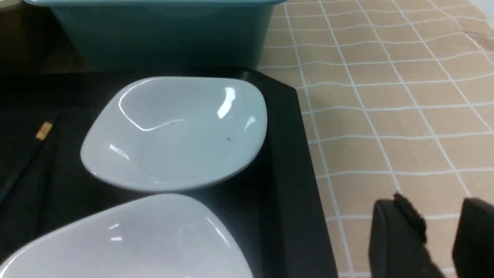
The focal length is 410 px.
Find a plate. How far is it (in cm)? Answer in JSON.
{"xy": [175, 136], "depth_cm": 34.5}
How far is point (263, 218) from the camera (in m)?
0.282
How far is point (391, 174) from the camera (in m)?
0.319
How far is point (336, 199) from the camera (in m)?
0.300
